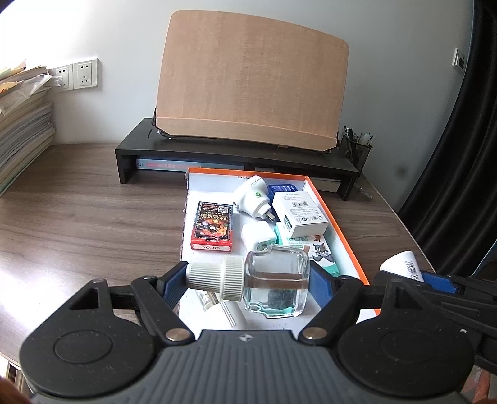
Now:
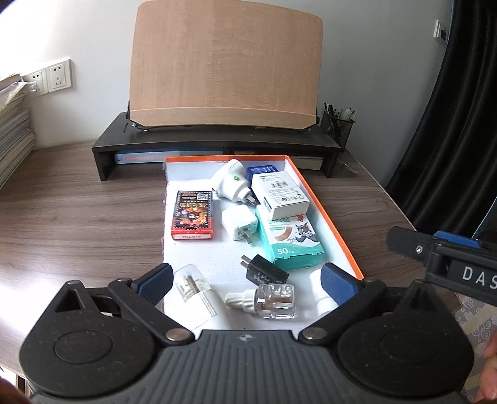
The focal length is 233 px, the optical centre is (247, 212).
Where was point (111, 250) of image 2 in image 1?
[127, 253]
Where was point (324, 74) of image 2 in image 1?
[345, 98]
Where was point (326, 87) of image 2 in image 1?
[347, 111]
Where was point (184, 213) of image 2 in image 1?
[204, 224]
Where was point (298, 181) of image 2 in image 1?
[317, 202]
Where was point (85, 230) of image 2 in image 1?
[102, 230]
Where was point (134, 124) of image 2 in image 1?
[159, 131]
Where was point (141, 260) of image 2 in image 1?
[159, 266]
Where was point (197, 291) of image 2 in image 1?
[217, 301]
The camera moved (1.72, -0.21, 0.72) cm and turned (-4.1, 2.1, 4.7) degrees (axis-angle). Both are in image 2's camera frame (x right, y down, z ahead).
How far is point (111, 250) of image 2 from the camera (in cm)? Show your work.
Same point in image 1: (127, 253)
Lens distortion: too large to triangulate
Depth by eye: about 28.3 cm
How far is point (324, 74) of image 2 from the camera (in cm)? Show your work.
Same point in image 1: (345, 98)
Lens distortion: too large to triangulate
Depth by eye: about 52.4 cm
